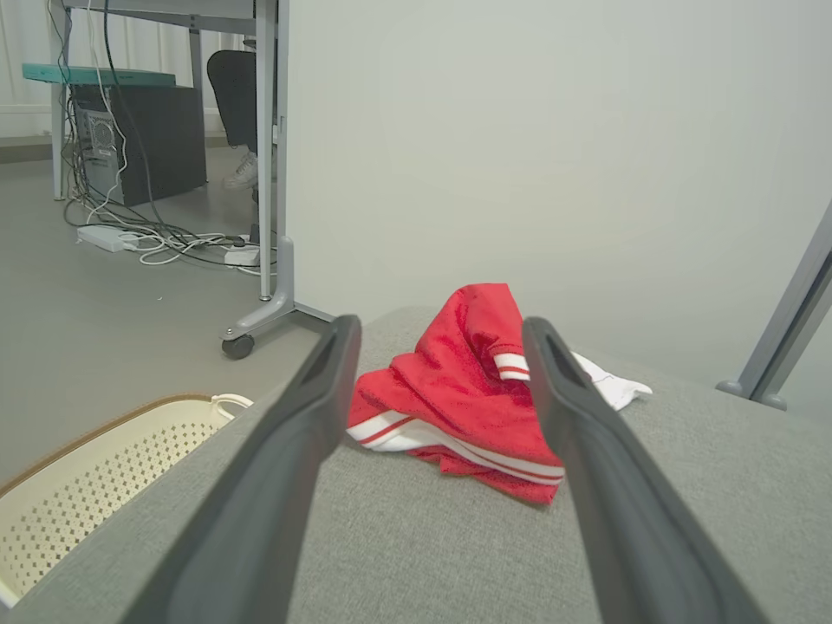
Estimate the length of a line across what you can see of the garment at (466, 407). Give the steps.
Real size ≈ 15.2 cm
Edge pixels: (445, 473), (507, 286)
Apparent size = √((507 − 445)² + (473 − 286)²) = 197 px
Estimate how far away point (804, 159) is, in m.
0.587
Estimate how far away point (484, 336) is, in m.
0.307
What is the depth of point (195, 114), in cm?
216.0
